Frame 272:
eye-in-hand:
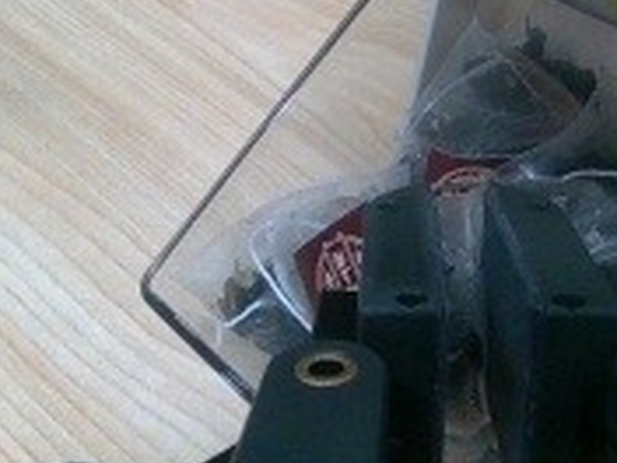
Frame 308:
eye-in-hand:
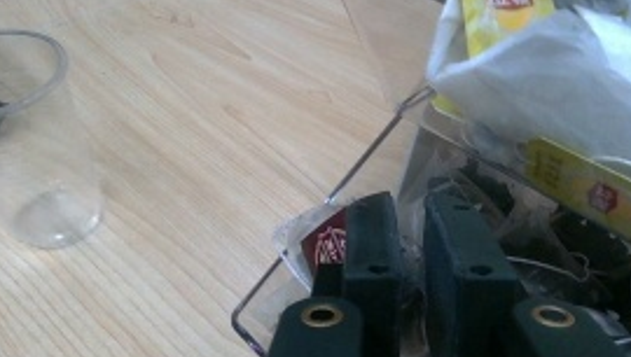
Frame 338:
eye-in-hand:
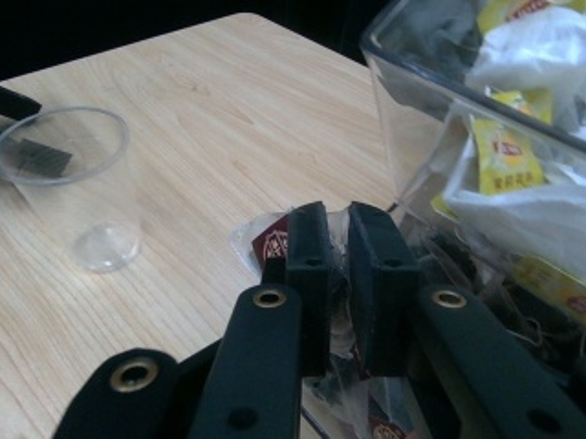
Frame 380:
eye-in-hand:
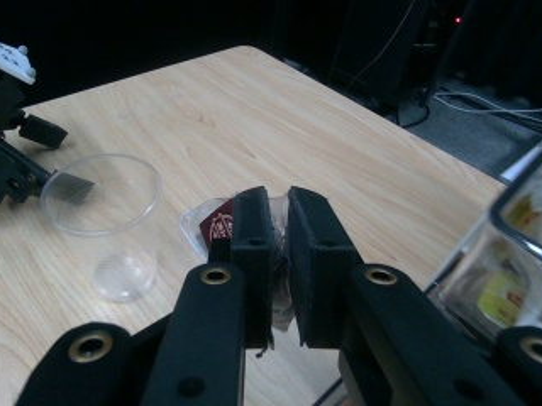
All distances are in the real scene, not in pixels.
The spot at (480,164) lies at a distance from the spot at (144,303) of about 156.8 cm.
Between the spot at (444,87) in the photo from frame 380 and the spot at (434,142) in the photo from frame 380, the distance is 51.4 cm.
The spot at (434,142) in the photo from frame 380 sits 158.8 cm from the camera.
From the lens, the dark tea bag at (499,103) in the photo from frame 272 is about 16.0 cm away.
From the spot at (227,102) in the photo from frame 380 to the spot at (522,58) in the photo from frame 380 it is 180.1 cm.
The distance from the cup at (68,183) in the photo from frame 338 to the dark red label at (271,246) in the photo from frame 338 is 13.3 cm.
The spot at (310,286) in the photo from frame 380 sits 8.0 cm from the camera.
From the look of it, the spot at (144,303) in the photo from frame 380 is 26.7 cm from the camera.
